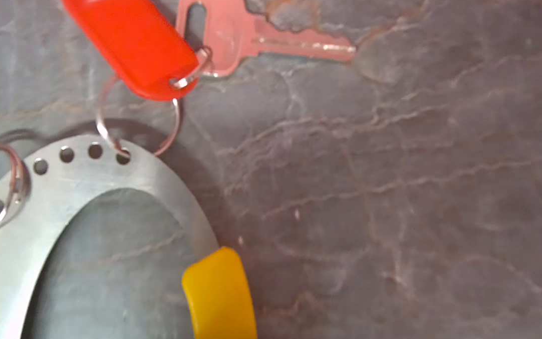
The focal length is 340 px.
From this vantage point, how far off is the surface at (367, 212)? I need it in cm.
Estimated at 10.4 centimeters.
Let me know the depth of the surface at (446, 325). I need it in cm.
That's 10.6 centimeters.
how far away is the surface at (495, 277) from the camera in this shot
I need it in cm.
Depth: 10.8 centimeters.
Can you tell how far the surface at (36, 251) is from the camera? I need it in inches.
Its depth is about 3.6 inches.
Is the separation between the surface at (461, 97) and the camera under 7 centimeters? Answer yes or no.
no
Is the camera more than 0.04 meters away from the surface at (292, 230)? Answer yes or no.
yes
